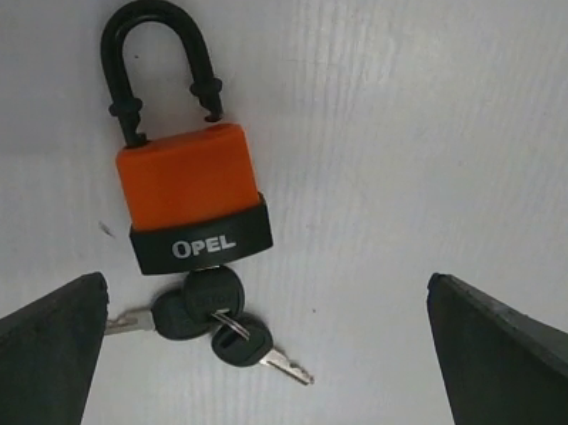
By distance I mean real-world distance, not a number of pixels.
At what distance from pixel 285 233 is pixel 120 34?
0.294 feet

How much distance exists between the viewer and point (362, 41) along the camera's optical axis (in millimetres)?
183

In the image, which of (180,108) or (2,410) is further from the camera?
(180,108)

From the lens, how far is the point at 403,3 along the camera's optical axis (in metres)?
0.180

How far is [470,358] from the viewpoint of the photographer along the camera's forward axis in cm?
11.8

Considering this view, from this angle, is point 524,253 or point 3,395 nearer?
point 3,395

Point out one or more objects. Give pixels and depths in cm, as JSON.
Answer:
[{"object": "orange padlock", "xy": [191, 189], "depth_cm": 17.3}, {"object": "black-headed key", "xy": [201, 306], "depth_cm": 19.7}]

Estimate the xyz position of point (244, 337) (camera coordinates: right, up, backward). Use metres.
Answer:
(-0.016, -0.049, -0.216)

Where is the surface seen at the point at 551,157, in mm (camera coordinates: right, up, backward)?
(103, 21, -216)

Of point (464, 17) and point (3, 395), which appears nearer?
point (3, 395)

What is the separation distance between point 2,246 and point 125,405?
0.282 ft

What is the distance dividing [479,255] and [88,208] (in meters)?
0.153

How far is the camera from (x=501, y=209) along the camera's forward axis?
0.223 m

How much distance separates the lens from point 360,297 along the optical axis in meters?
0.229

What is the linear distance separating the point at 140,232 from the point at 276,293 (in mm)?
66

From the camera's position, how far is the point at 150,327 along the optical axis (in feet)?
0.697

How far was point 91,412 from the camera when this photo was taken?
0.228m

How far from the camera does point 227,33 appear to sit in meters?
0.174
